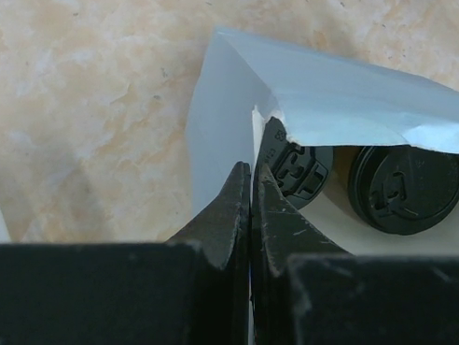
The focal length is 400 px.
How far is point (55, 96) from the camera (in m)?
0.351
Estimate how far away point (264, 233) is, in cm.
8.4
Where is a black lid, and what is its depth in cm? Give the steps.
Pixel: (406, 179)
Edge pixels: (349, 180), (457, 199)
Size in pixels = √((457 - 349)² + (199 - 180)²) = 110 px
Actual size ≈ 7.9 cm
Depth = focal length · actual size / size in pixels = 400 · 7.9 / 110 = 28.7 cm
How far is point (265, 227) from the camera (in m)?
0.087
